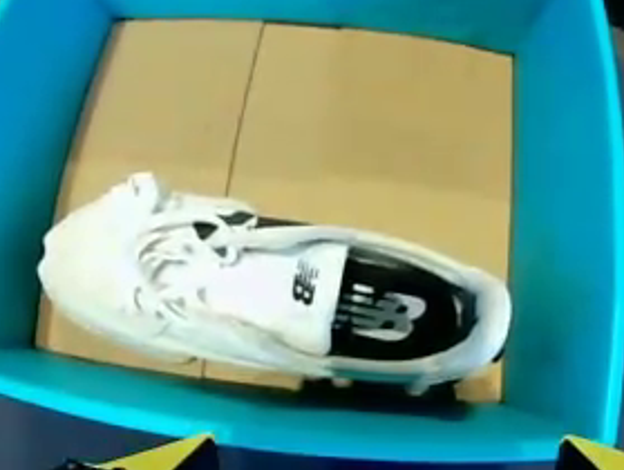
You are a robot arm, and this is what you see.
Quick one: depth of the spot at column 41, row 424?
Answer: 30.8 cm.
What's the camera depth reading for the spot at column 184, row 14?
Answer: 36.3 cm.
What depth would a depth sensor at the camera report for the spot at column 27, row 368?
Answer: 22.6 cm.
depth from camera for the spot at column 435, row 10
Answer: 32.3 cm.
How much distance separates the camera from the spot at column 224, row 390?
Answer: 25.2 cm.
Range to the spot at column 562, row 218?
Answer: 24.8 cm.
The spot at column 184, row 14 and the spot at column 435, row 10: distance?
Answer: 20.6 cm.
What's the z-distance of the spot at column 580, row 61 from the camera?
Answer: 23.5 cm.
